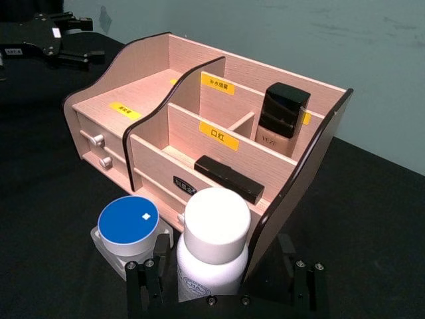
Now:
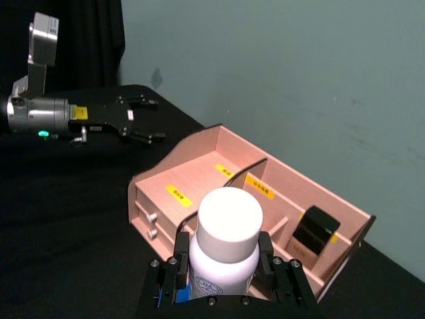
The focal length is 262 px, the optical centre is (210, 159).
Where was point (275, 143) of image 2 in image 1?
hidden
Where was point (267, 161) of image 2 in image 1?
[225, 60]
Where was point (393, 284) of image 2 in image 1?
[379, 176]
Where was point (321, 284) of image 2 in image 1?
[296, 163]
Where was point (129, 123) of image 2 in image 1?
[55, 41]
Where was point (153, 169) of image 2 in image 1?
[93, 87]
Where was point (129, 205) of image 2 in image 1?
[73, 135]
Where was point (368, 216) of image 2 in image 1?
[344, 90]
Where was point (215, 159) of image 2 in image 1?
[169, 76]
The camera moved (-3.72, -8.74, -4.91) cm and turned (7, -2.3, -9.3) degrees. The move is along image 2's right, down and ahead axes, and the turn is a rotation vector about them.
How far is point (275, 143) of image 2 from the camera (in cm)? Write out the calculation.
In image 1: hidden, so can't triangulate
Depth by eye: about 59.1 cm
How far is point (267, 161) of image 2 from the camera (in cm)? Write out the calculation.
In image 1: (225, 60)
Lens distortion: small
Without the rotation = (225, 60) rotated by (-7, 2.3, 9.3) degrees = (248, 99)
Shift in y = 99 - 161 = -62 px
Pixels from centre = 99 - 159 = -60 px
Depth = (focal length * move down - pixels from centre * move ahead) / shift = (262 * (-8.74) - (-60) * (-4.91)) / (-62) = (-2289.88 - 294.6) / (-62) = -2584.48 / (-62) = 41.7 cm
